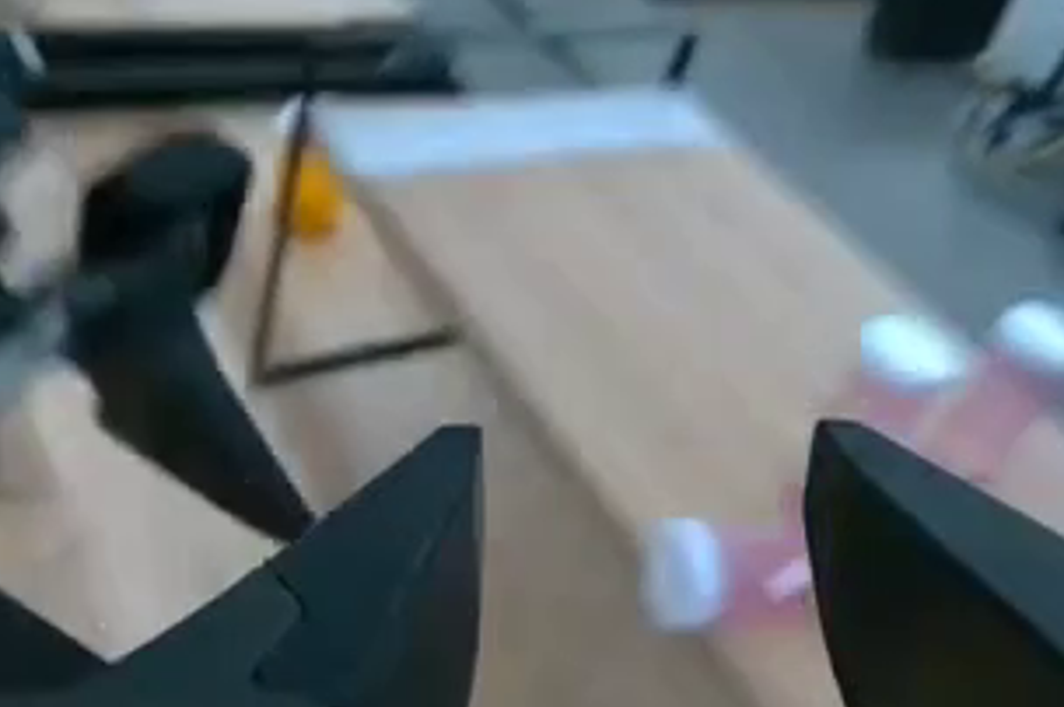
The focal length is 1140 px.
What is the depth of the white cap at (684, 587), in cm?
28.5
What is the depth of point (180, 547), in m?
0.450
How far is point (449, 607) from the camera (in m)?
0.085
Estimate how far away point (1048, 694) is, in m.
0.063
